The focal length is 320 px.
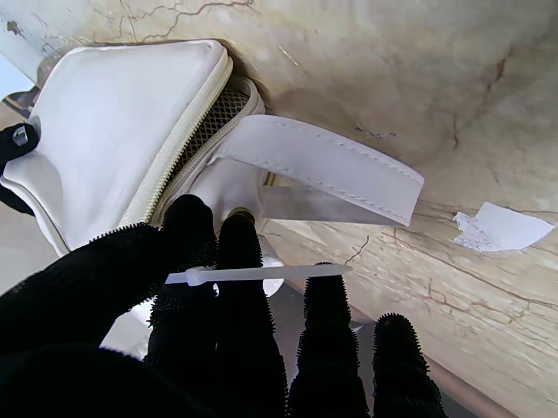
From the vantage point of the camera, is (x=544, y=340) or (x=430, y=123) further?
(x=544, y=340)

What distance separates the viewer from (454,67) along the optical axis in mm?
98

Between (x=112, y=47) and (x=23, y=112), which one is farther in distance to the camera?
(x=23, y=112)

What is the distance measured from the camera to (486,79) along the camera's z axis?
9.5 centimetres

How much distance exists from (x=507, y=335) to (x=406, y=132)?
0.199 m

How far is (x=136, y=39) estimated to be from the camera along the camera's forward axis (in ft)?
0.694

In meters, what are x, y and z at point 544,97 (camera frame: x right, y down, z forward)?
(0.071, -0.030, 0.090)

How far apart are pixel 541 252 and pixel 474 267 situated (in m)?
0.049

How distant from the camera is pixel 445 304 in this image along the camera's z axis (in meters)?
0.268

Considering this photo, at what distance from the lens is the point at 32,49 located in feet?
1.466

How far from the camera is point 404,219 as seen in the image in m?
0.132

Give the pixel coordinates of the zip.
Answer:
(172, 161)

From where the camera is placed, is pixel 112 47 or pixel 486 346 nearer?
pixel 112 47

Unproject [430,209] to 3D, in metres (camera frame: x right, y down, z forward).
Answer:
(0.077, 0.001, 0.167)

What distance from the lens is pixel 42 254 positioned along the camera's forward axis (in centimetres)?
70.3

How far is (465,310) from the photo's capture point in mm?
253

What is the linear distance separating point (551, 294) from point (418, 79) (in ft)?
0.438

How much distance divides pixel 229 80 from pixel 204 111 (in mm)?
29
